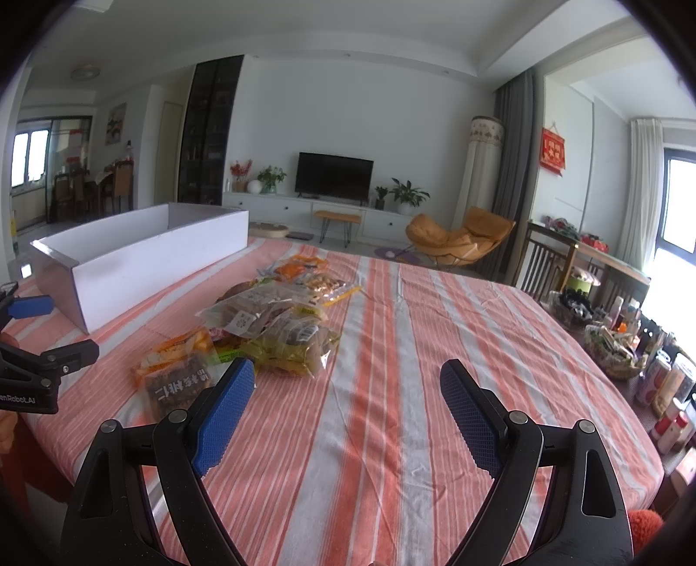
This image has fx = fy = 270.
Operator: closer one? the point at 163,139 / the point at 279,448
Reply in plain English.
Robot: Closer: the point at 279,448
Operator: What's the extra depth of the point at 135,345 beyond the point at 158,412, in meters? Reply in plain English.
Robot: 0.074m farther.
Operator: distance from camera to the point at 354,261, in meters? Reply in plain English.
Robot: 0.697m from the camera.
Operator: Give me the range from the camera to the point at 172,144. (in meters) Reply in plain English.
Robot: 3.497m, roughly.
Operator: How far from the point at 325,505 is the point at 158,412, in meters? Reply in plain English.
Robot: 0.173m
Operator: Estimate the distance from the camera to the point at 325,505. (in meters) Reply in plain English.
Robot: The camera is 0.163m from the point at 325,505.
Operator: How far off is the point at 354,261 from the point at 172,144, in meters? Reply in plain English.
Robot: My estimate is 4.733m.
